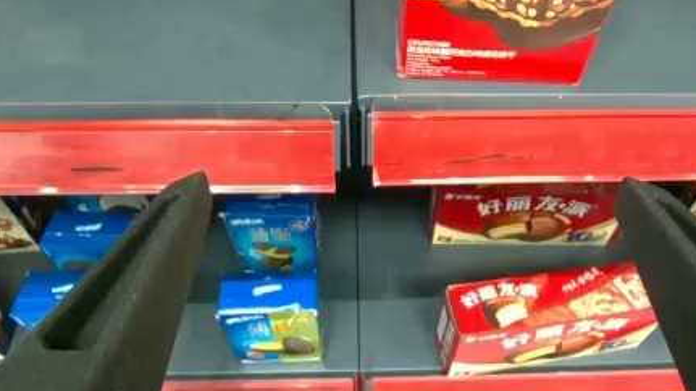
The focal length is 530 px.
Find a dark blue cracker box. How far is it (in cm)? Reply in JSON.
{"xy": [272, 222], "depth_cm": 58.1}
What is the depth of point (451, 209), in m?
0.662
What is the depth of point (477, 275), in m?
0.687
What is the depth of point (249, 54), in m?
0.311
